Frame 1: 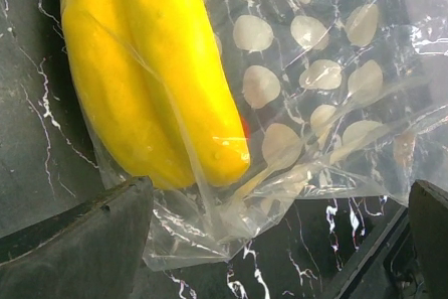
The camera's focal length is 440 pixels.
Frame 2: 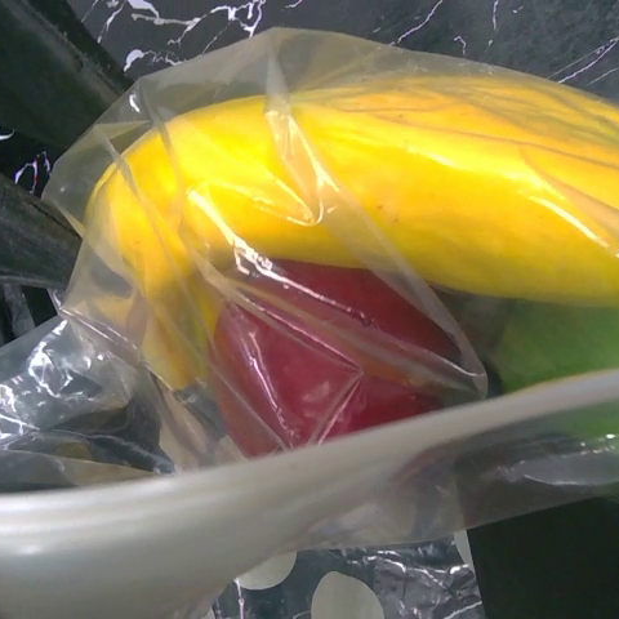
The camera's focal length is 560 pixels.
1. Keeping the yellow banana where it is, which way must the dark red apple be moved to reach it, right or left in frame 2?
right
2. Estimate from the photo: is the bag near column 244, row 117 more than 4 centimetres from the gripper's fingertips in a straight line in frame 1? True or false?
True.
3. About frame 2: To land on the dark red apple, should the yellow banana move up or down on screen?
down
